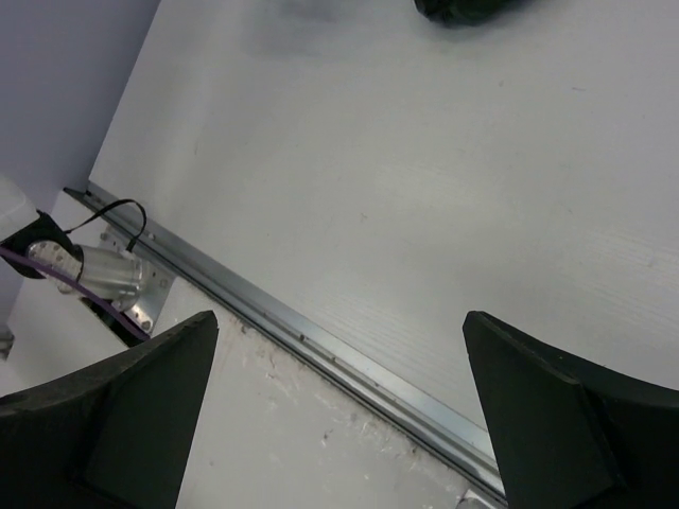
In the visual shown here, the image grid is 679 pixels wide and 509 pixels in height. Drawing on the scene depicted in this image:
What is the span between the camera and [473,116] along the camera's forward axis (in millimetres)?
367

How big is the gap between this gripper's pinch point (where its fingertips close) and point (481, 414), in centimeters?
22.2

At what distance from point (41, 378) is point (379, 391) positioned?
0.61m

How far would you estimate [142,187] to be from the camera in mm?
626

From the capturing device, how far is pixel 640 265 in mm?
282

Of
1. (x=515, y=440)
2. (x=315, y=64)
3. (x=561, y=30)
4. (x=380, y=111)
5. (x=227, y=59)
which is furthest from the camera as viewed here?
(x=227, y=59)

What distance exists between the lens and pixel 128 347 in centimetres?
56.5

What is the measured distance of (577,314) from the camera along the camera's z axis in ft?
0.97

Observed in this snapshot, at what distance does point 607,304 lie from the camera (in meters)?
0.29

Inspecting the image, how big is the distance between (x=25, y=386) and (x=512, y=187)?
2.645 ft

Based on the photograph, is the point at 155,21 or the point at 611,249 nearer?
the point at 611,249

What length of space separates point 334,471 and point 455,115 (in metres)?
0.34

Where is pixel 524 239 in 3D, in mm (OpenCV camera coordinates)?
(140, -14, 325)

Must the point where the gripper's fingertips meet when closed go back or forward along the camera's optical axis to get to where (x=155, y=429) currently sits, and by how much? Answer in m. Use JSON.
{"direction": "back", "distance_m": 0.047}

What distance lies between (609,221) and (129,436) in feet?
1.05

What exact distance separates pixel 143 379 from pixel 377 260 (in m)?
0.31

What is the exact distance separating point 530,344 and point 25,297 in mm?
896

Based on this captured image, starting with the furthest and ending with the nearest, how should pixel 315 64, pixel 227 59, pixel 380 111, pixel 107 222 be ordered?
pixel 107 222
pixel 227 59
pixel 315 64
pixel 380 111

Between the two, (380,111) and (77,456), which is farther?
(380,111)

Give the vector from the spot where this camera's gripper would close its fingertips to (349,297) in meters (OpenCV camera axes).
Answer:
(0.006, 0.015, 0.251)

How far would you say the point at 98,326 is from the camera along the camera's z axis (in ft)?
2.00

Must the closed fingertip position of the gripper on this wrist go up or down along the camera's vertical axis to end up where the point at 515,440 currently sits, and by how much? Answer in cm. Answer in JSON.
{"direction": "down", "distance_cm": 2.5}

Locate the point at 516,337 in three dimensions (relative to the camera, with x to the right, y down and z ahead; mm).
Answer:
(47, 22, 115)

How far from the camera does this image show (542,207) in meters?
0.32

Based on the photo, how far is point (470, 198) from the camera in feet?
1.16

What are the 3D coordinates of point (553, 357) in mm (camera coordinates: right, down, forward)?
(50, 24, 98)

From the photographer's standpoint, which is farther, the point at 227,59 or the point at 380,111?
the point at 227,59
